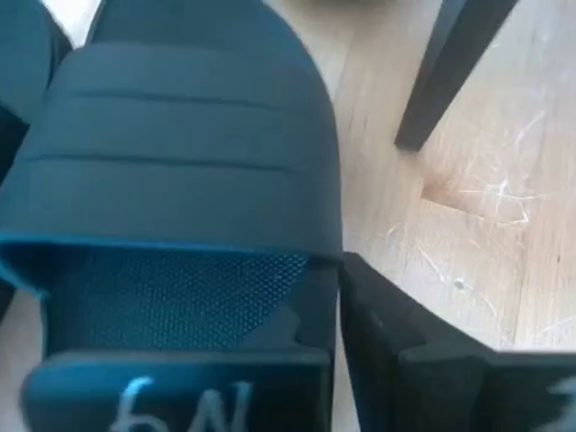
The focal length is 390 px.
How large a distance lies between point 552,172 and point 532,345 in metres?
0.075

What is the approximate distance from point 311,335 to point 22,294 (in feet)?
0.430

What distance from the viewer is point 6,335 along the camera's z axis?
0.455ft

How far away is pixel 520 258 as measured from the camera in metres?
0.153

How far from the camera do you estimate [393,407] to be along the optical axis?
0.062 m

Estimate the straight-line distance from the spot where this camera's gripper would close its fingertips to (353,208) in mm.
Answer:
53

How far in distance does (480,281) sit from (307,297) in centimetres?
10.3

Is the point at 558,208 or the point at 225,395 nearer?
the point at 225,395

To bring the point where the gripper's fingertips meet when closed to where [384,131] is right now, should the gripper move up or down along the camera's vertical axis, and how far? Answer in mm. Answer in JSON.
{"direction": "up", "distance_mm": 55}

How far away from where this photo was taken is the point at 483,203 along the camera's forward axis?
0.520 feet

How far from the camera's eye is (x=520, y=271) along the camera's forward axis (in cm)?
15.1

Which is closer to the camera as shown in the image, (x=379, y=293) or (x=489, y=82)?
(x=379, y=293)

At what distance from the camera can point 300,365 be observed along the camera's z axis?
0.034 m

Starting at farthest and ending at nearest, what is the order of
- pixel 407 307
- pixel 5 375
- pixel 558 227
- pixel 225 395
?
pixel 558 227, pixel 5 375, pixel 407 307, pixel 225 395

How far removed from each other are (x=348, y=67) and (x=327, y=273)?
4.62 inches

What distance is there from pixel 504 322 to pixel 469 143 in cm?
7.5

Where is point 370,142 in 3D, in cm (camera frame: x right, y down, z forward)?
(3.5, -3.1, 16.3)

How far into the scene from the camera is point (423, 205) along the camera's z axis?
157mm

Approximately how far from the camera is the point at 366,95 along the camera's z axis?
0.170 meters

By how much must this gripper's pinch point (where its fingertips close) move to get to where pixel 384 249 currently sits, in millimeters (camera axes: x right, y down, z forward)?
(23, -6, 43)

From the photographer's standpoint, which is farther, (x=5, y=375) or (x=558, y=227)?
(x=558, y=227)

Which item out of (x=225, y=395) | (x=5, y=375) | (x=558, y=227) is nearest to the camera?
(x=225, y=395)

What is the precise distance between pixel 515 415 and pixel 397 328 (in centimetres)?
2.9

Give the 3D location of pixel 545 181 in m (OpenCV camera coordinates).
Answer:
(0.111, -0.015, 0.162)

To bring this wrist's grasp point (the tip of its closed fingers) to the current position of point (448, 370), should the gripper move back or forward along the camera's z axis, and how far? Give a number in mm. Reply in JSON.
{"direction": "back", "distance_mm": 65}

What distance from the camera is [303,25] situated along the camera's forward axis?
0.584ft

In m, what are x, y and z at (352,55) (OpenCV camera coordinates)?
(0.029, -0.073, 0.175)
